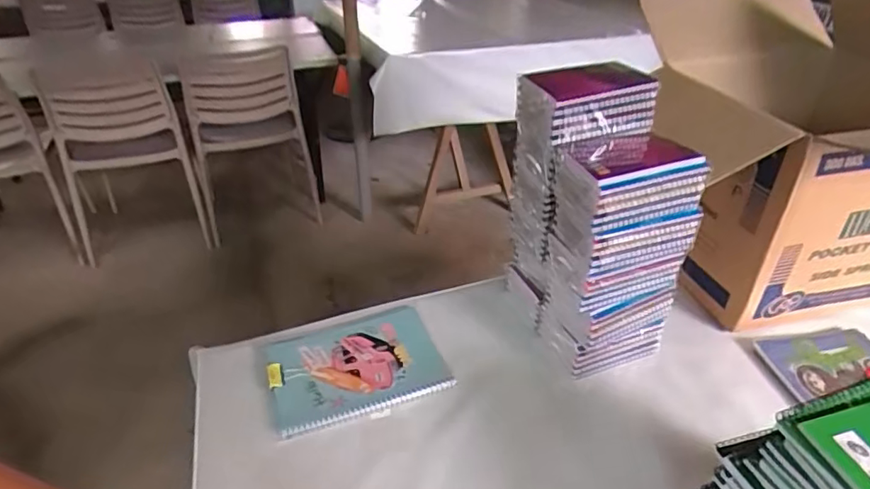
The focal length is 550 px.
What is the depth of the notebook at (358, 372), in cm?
72.4
